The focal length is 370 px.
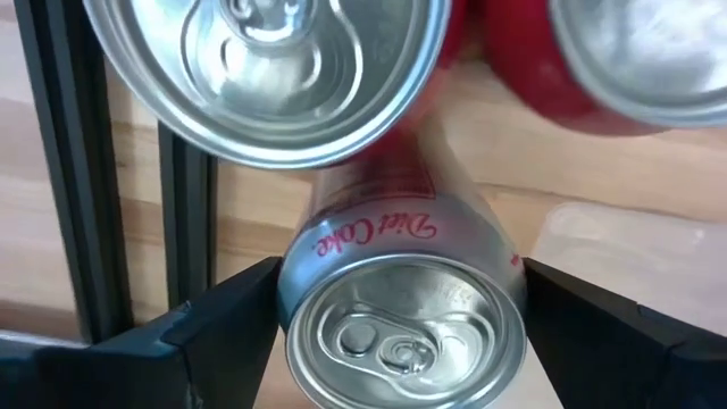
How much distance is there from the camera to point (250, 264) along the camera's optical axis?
214 mm

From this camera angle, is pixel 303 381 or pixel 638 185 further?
pixel 638 185

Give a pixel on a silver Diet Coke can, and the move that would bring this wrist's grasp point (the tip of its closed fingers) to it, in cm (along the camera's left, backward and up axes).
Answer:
[397,307], offset (0.4, 3.0, -0.3)

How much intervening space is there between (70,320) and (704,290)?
1.296 ft

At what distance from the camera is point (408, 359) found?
8.4 cm

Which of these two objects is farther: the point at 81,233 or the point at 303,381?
the point at 81,233

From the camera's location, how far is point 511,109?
6.85 inches

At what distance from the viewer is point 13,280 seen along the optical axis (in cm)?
22.4

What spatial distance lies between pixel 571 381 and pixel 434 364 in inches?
1.18

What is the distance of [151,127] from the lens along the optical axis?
0.600ft

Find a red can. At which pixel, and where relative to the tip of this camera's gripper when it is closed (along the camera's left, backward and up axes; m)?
(591, 57), offset (-0.024, 0.054, 0.042)

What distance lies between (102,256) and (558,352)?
221 mm

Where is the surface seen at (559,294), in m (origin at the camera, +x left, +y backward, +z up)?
(-0.044, -0.084, -0.020)

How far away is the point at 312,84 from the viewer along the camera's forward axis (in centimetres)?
5.8

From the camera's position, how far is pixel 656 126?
61mm

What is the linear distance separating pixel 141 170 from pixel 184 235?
0.135 feet

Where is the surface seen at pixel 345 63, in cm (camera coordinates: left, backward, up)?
(0.3, -5.7, 2.2)

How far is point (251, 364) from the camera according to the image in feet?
0.271

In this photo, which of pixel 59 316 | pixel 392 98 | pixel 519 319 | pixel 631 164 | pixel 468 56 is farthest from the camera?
pixel 59 316
